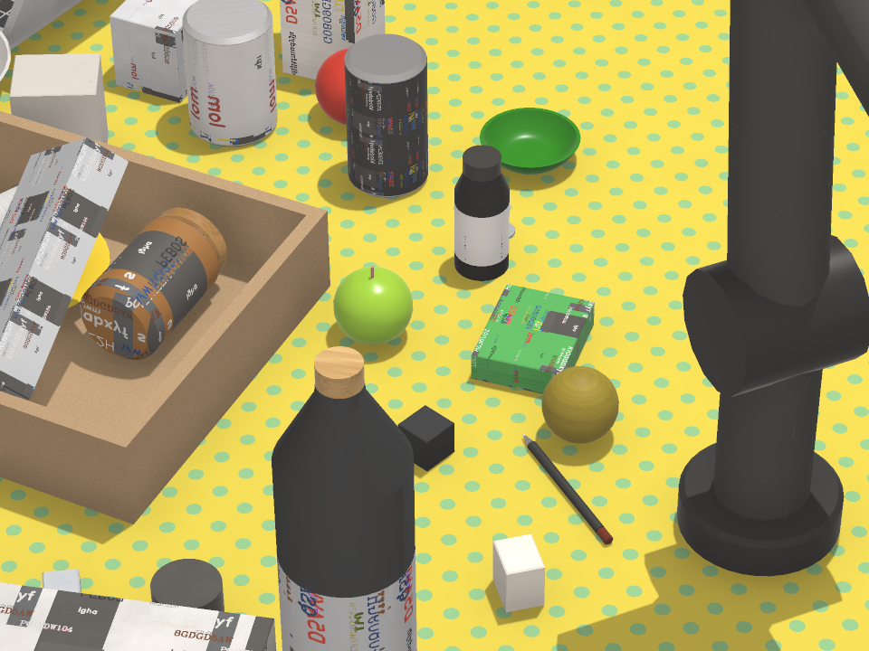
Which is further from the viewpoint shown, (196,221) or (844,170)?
(844,170)

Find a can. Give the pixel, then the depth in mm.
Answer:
(230, 70), 2390 mm

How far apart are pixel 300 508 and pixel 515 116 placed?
28.83 inches

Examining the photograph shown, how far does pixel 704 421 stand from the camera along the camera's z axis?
217.9 centimetres

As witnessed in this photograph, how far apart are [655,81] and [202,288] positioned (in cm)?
48.7

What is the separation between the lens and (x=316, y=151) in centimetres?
243.9

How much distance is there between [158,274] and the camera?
2211 millimetres

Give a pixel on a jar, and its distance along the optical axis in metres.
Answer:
(153, 283), 2.204 metres

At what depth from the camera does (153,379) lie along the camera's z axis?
7.270 ft

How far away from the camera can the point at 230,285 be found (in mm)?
2301

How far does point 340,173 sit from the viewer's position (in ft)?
7.927

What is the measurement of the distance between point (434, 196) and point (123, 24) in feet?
1.017

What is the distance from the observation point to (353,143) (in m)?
2.367

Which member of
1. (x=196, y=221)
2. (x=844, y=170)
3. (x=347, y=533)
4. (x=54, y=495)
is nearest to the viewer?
(x=347, y=533)

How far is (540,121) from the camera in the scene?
8.020ft

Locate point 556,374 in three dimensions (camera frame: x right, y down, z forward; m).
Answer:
(0.089, 0.036, 2.151)

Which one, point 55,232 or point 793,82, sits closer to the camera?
point 793,82

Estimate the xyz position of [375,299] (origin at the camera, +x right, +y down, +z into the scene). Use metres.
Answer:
(-0.045, -0.019, 2.212)

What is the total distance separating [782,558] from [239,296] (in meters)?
0.450
